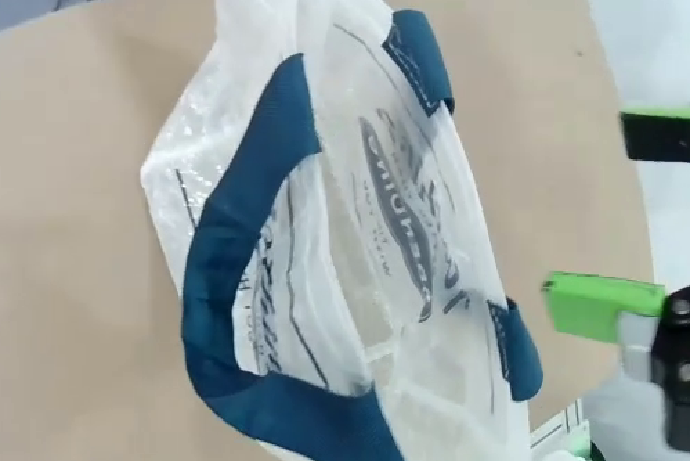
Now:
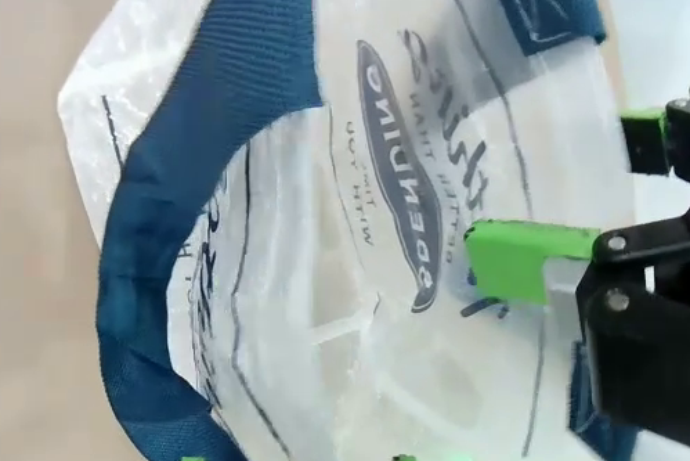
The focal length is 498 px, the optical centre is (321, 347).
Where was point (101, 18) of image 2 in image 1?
[169, 108]
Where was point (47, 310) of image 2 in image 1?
[136, 341]
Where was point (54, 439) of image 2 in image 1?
[139, 450]
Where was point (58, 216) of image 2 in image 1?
[145, 266]
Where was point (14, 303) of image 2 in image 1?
[109, 335]
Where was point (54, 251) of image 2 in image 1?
[142, 293]
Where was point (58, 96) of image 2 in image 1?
[141, 171]
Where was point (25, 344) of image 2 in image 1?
[117, 368]
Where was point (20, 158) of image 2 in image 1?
[112, 219]
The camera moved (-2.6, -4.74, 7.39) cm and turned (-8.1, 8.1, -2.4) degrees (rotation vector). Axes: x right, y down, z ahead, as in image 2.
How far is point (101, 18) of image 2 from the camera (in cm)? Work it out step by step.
Match in image 1: (169, 108)
Lens distortion: too large to triangulate
Depth ≈ 28.4 cm
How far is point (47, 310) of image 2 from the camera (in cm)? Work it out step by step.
Match in image 1: (136, 341)
Lens distortion: too large to triangulate
Depth ≈ 33.5 cm
